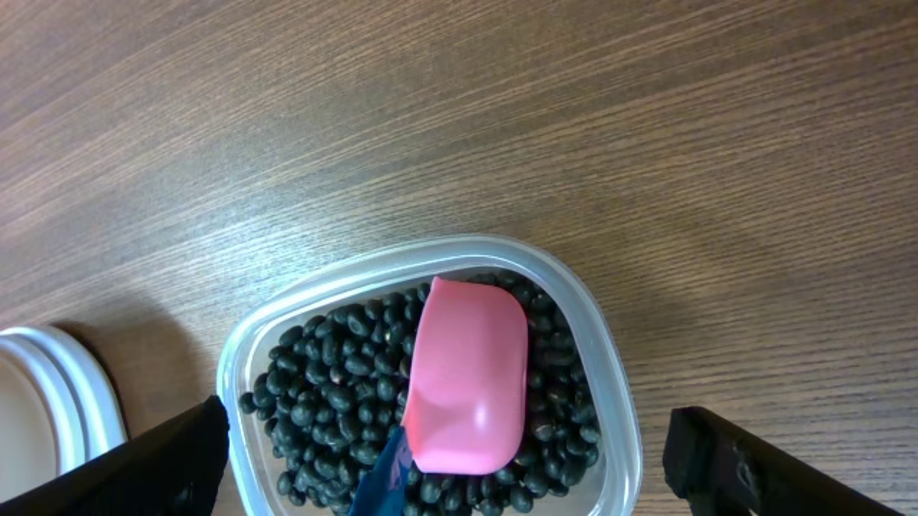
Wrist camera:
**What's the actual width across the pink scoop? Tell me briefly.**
About 4.1 cm, judging by the image.

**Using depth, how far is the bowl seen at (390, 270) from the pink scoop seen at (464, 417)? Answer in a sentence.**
They're about 5.9 cm apart.

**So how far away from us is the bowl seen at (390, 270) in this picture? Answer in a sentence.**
It's 17.3 cm away.

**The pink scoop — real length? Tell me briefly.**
Roughly 6.6 cm.

